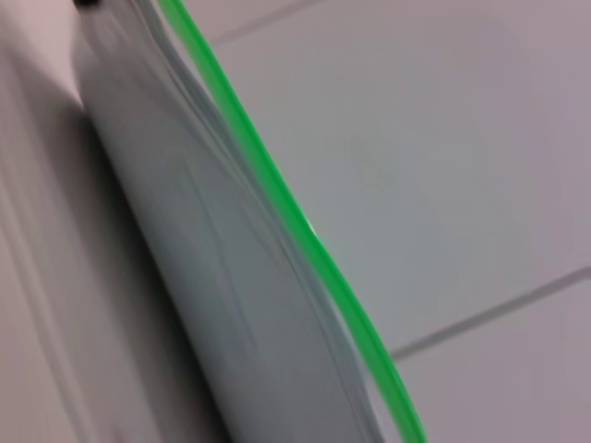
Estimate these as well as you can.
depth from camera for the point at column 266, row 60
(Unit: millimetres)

579 millimetres

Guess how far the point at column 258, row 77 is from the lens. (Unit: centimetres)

57.4 centimetres

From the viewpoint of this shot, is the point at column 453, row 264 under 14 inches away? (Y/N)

N

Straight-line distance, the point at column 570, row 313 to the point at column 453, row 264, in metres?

0.098 metres

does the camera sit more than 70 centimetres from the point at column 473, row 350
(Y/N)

N

